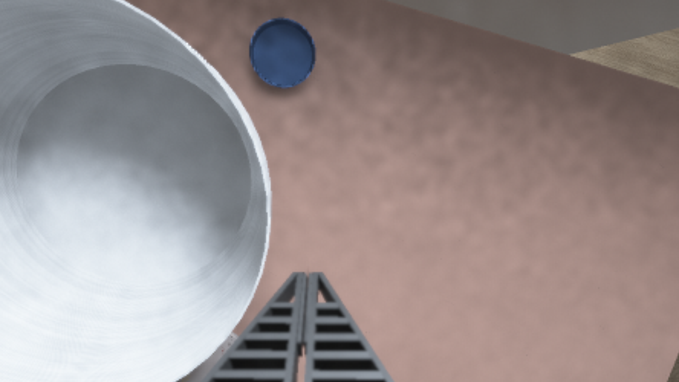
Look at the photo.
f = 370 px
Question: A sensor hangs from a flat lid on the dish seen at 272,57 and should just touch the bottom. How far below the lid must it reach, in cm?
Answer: 0.9 cm.

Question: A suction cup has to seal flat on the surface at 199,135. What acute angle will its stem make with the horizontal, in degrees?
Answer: 90 degrees.

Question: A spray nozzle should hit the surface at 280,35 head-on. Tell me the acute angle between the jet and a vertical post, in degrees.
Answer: 0 degrees.

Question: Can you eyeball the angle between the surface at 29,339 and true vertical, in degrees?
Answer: 5 degrees.

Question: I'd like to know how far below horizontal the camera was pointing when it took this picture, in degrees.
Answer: 77 degrees.

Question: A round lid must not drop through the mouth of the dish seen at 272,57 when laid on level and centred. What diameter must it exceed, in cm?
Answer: 4.8 cm.

